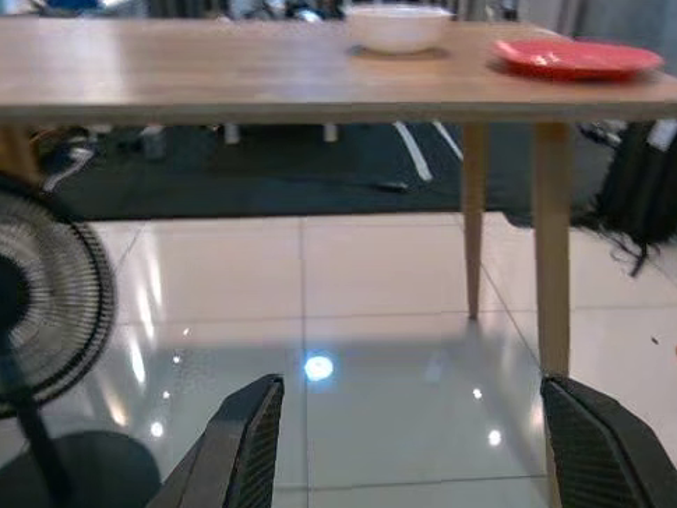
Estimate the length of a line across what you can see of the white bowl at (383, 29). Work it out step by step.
True size: about 13.0 cm
Edge pixels: (349, 29), (445, 29)
Size in the image = 445 - 349 = 96 px
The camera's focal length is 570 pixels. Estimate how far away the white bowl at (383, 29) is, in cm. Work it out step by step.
Depth = focal length * true size / size in the image = 570 * 13.0 / 96 = 77.2 cm
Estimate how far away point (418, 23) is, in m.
0.735
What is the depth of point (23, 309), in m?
0.714
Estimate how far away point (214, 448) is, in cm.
8.3
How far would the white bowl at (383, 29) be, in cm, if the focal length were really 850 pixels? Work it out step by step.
Depth = focal length * true size / size in the image = 850 * 13.0 / 96 = 115.1 cm
